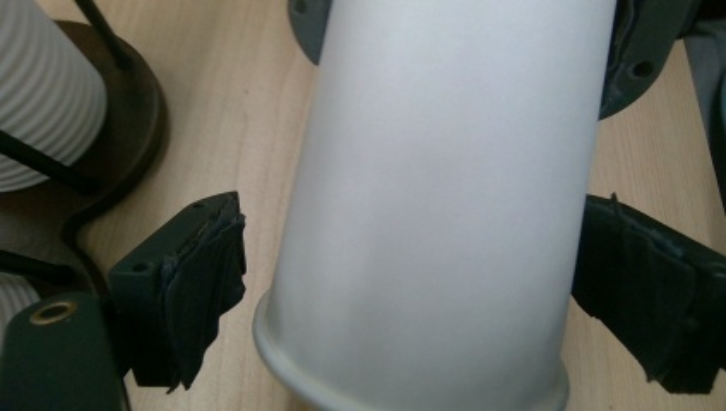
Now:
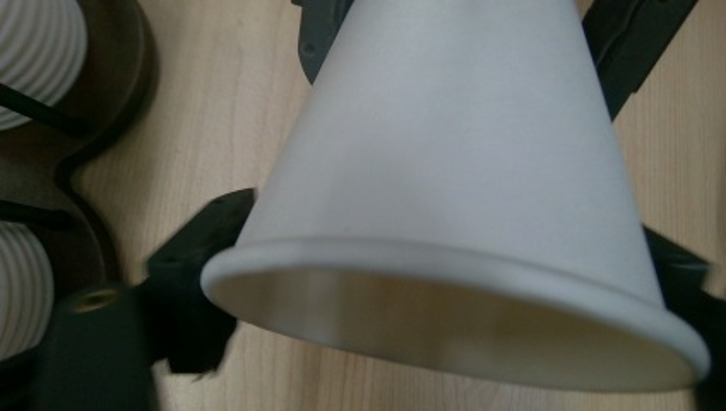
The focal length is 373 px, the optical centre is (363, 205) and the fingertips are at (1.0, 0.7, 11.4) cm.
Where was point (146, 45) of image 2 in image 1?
[159, 112]
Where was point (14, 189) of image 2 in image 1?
[21, 245]
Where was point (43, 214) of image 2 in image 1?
[45, 268]
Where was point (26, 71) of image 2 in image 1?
[50, 133]
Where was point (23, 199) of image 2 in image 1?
[28, 254]
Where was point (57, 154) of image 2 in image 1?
[67, 211]
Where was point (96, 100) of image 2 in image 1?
[109, 160]
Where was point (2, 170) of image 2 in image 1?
[13, 227]
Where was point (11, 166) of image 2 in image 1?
[21, 224]
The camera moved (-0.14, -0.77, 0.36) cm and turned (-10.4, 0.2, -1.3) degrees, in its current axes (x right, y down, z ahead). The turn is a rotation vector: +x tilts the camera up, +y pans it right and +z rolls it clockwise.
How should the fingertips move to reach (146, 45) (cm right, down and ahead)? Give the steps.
Match in image 1: (159, 112)
Lens distortion: small, but the parallax is too slight for a reliable depth
Depth by eye ≈ 16.2 cm
Right of the camera = (x − centre x) × depth / focal length = (146 − 363) × 16.2 / 373 = -9.4 cm
Down from the camera = (y − centre y) × depth / focal length = (45 − 205) × 16.2 / 373 = -6.9 cm
From the fingertips = (right, down, depth) − fingertips = (-9.4, -6.9, 16.2) − (1.0, 0.7, 11.4) = (-10.4, -7.6, 4.8) cm
Is that point where the fingertips would close? no
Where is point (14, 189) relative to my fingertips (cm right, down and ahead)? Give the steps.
Match in image 1: (21, 245)
Lens distortion: small
Without the rotation = (21, 245) rotated by (10.4, -0.2, 1.3) degrees = (19, 169)
Disparity in y = 169 − 189 = -20 px
Pixels from centre = 169 − 205 = -36 px
Depth = (focal length × move down − pixels from centre × move ahead) / disparity = (373 × (-0.77) − (-36) × 0.36) / (-20) = (-287.21 − (-12.96)) / (-20) = -274.25 / (-20) = 13.7 cm
Right of the camera = (x − centre x) × depth / focal length = (14 − 363) × 13.7 / 373 = -12.8 cm
Down from the camera = (y − centre y) × depth / focal length = (189 − 205) × 13.7 / 373 = -0.6 cm
From the fingertips = (right, down, depth) − fingertips = (-12.8, -0.6, 13.7) − (1.0, 0.7, 11.4) = (-13.8, -1.3, 2.3) cm
Is that point where the fingertips would close? no
